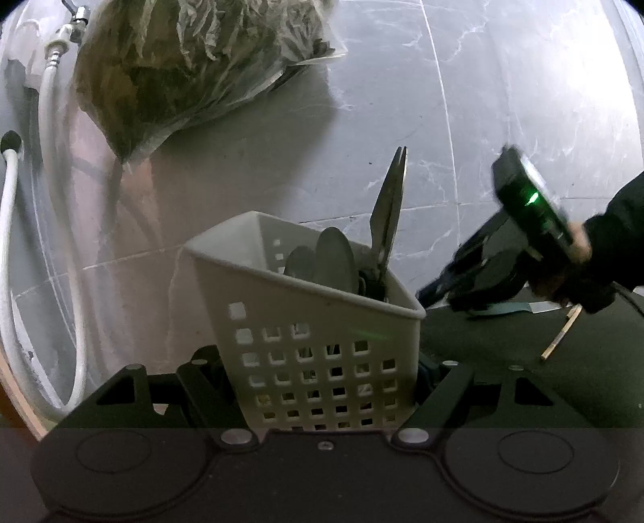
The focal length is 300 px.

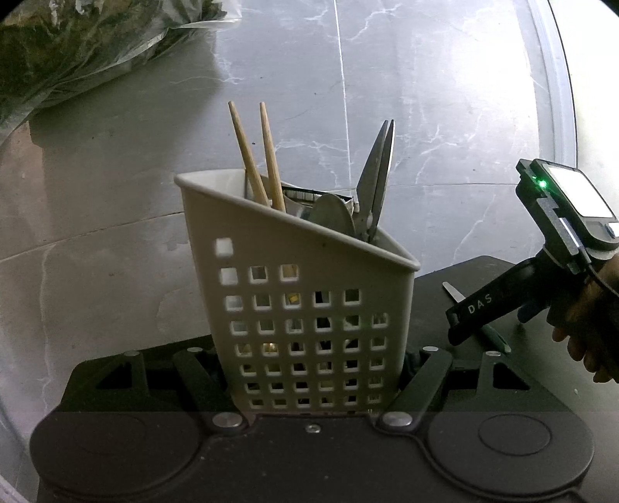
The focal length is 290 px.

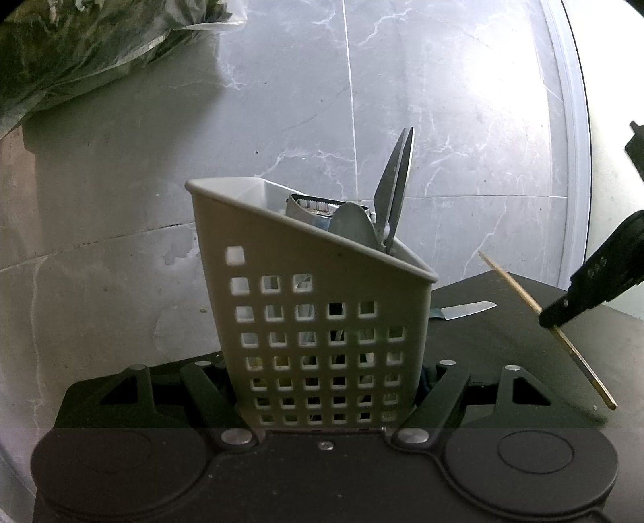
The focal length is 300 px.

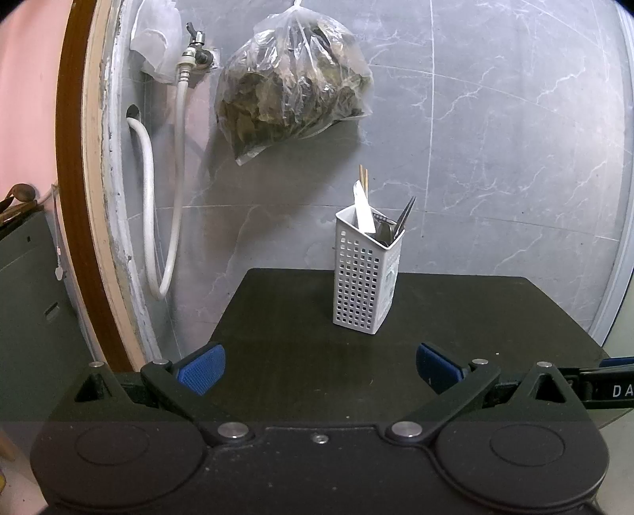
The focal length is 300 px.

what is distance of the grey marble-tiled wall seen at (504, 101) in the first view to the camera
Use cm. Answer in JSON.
{"estimate_cm": 33.9}

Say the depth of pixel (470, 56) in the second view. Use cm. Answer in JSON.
{"estimate_cm": 38.2}

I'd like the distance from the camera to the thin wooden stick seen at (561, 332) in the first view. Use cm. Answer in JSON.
{"estimate_cm": 28.0}

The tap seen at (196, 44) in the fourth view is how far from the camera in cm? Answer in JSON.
{"estimate_cm": 42.8}

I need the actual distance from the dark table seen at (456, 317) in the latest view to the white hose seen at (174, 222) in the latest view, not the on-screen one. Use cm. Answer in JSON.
{"estimate_cm": 63.0}

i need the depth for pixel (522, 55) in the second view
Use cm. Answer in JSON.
{"estimate_cm": 46.2}

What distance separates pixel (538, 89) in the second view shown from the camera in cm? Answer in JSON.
{"estimate_cm": 51.6}

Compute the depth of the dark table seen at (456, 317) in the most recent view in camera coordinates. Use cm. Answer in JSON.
{"estimate_cm": 49.0}

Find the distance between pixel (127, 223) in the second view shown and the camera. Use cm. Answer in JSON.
{"estimate_cm": 24.6}

